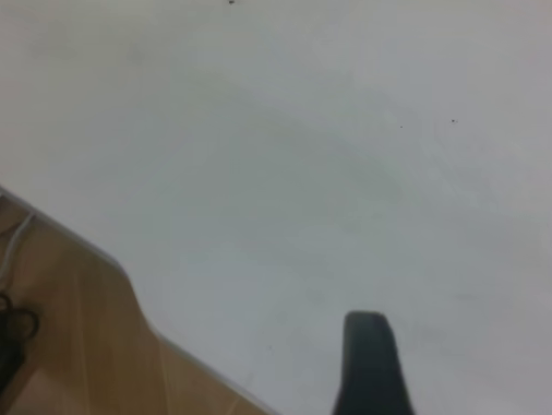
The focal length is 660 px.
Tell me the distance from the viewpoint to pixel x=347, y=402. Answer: 9 cm.
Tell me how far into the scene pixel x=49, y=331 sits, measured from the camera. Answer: It's 140 cm away.
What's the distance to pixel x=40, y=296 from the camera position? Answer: Looks like 143 cm.
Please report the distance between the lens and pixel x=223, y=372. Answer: The camera is 42 cm from pixel x=223, y=372.
